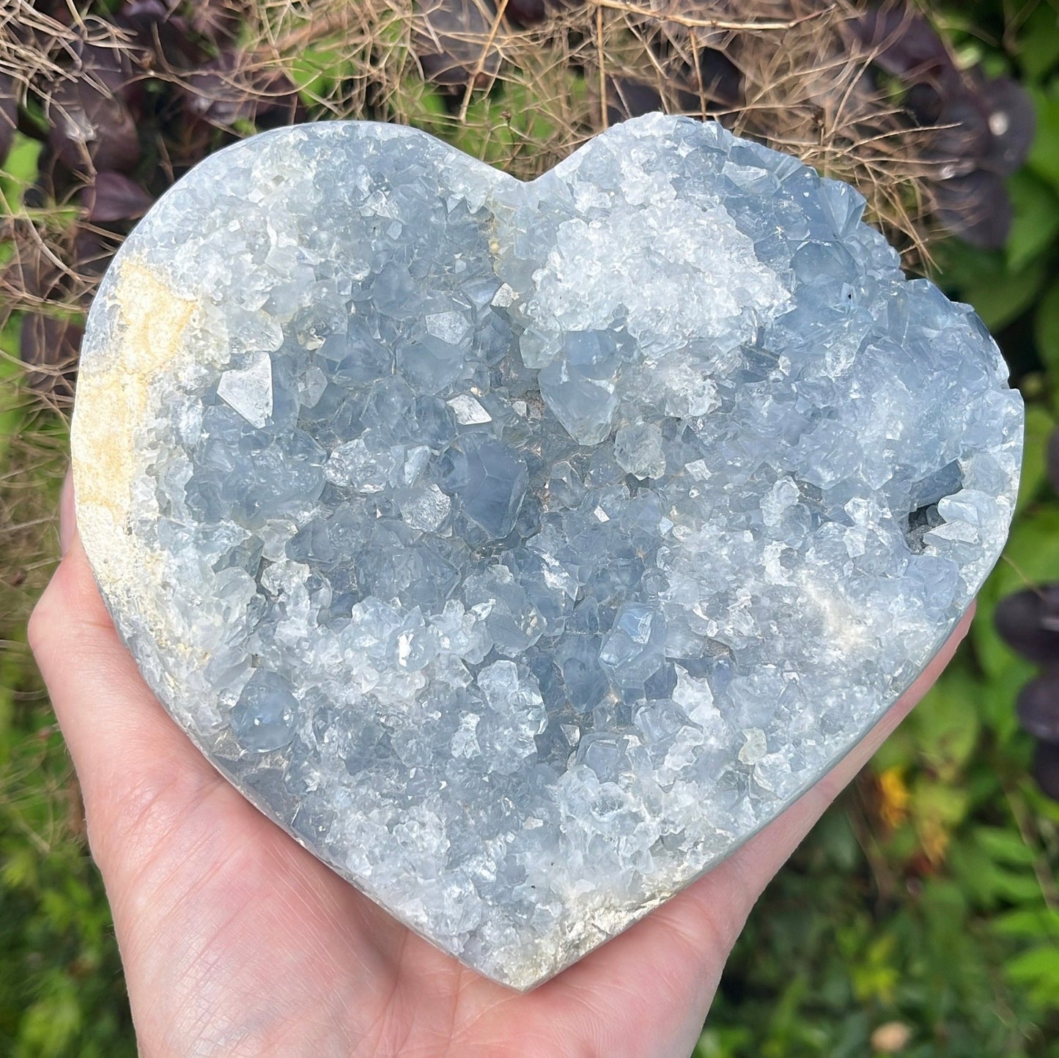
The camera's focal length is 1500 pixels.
<question>whats closer to the camera the celestite geode heart at (530, 502) or the surface at (201, 26)</question>
<answer>the celestite geode heart at (530, 502)</answer>
<question>Q: distance between the celestite geode heart at (530, 502) and the small white crystal at (249, 390)? A rough figure will do. Write numbers in words.</question>
<answer>five centimetres</answer>
<question>Report the point-to-point distance between the purple leaf at (95, 113) and the surface at (201, 26). A rough figure will do. Write numbers in words.</question>
<answer>three centimetres</answer>
<question>Any idea how far the surface at (641, 170) is from the surface at (651, 424)? A rough figure will do. Write numbers in words.</question>
<answer>four centimetres</answer>
<question>Estimate how far from the lens the purple leaf at (95, 113) is. A rough figure will do. Write numbers in words.</question>
<answer>twenty-eight centimetres</answer>
<question>More than 40 centimetres between the camera and the small white crystal at (249, 390)? Return a boolean.</question>
<answer>false</answer>
<question>Say the depth of the surface at (641, 170). A rough figure will do. Write numbers in words.</question>
<answer>twenty-three centimetres</answer>
<question>how far away is the surface at (714, 370) from the camera in this shot
A rough figure will do. Write numbers in words.</question>
<answer>twenty-three centimetres</answer>
